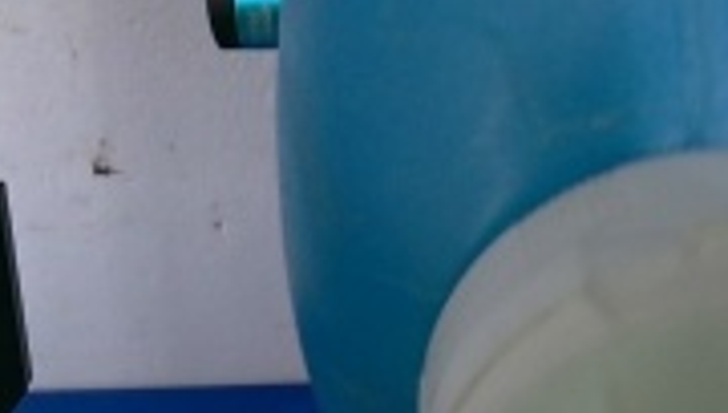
### Please identify which of the spot at [99, 366] and the spot at [430, 18] is nearest the camera. Tell me briefly.
Looks like the spot at [430, 18].

### From where this photo was taken, how far away is the spot at [155, 123]? Answer in a sentence.
The camera is 289 millimetres from the spot at [155, 123].

### Depth estimate for the spot at [46, 370], please. Tell me briefly.
Around 324 millimetres.

### How far is the spot at [192, 410] from where the picture was taken? Tell me briefly.
310 millimetres, roughly.

### distance camera the spot at [256, 143]
Answer in a sentence.
It's roughly 292 millimetres from the lens.

### What distance is the spot at [74, 366] from the camera at? Answer in a sentence.
The depth is 323 millimetres.

